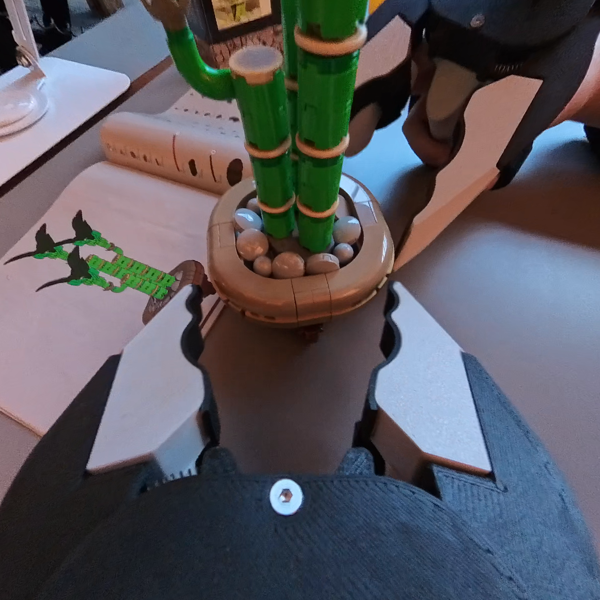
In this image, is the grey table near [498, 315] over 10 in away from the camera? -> No
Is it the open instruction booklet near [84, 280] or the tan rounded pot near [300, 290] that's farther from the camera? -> The open instruction booklet
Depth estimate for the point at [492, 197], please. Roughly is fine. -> 22 cm
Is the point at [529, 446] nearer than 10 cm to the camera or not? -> Yes
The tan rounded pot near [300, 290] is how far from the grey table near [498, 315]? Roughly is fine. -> 13 cm
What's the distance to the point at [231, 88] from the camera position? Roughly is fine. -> 8 cm
